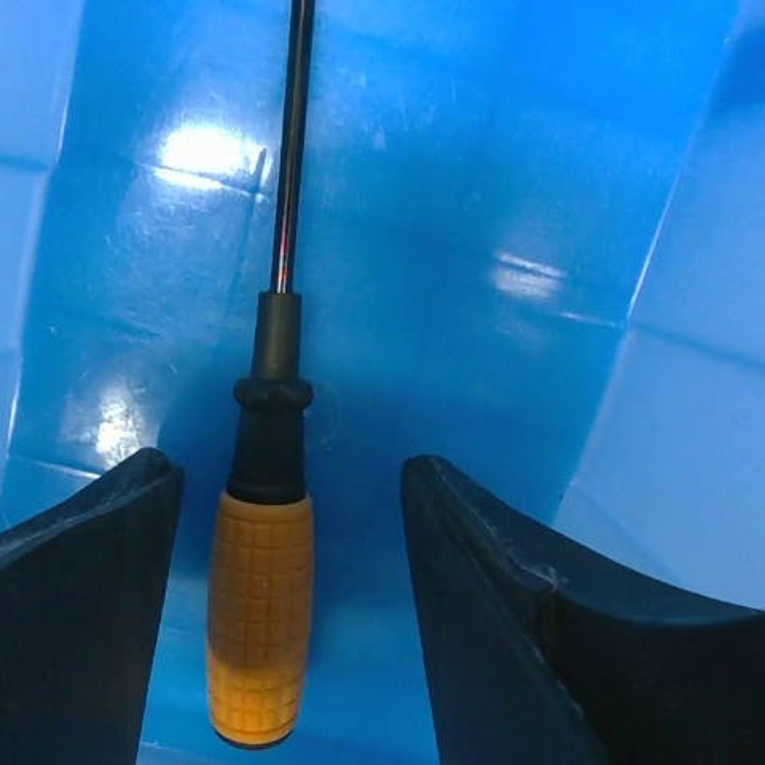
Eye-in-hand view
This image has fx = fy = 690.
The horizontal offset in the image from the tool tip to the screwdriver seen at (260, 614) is 0.2 inches left.
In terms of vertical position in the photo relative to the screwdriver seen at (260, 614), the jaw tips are further up.
